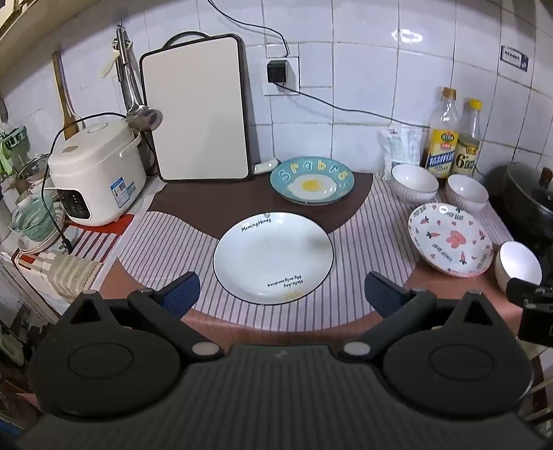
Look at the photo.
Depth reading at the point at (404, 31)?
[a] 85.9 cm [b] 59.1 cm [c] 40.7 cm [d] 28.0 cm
c

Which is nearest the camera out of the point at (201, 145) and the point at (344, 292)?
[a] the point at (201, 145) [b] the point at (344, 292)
b

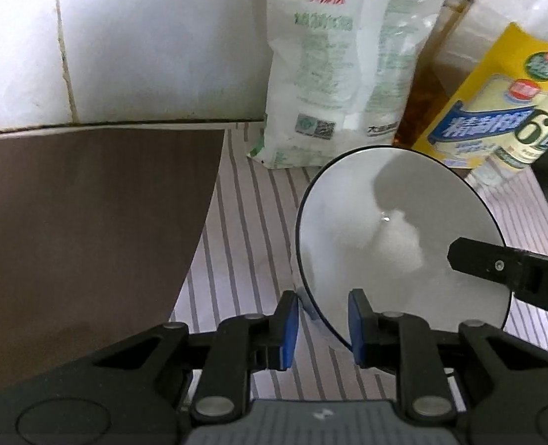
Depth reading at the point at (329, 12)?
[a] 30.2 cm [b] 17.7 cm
b

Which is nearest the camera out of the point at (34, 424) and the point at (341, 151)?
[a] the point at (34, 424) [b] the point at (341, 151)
a

